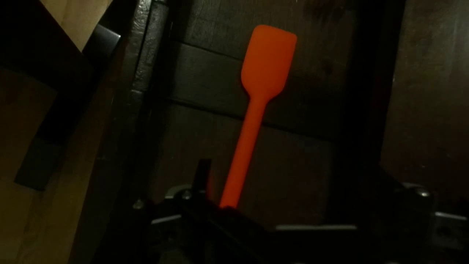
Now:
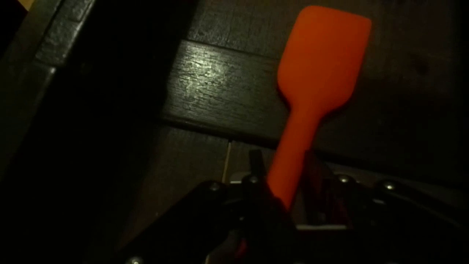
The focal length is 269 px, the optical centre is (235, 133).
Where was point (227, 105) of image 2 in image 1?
[212, 91]
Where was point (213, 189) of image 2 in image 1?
on the gripper
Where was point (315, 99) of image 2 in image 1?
[265, 91]
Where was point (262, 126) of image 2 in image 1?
[233, 105]
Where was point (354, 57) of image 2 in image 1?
[290, 65]
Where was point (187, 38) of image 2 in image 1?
[184, 41]
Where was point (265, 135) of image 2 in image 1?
[235, 111]
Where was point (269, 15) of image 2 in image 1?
[239, 25]
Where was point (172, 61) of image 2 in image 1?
[177, 60]
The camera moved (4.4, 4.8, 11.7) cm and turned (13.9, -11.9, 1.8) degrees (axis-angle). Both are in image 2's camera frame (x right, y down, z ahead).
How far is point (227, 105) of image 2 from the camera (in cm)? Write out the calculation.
In image 1: (212, 91)
Lens distortion: small
Corrected for the turn = (212, 91) rotated by (-13.9, 11.9, -1.8) degrees = (268, 157)
Parallax in y = 157 - 105 = 52 px
Pixels from centre = 157 - 133 = 24 px
Depth = (focal length × move down - pixels from centre × move ahead) / parallax = (269 × 4.8 - 24 × 11.7) / 52 = (1291.2 - 280.8) / 52 = 1010.4 / 52 = 19.4 cm
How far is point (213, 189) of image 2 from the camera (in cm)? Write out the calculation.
In image 1: it moves with the camera, so can't triangulate
Depth ≈ 11.7 cm
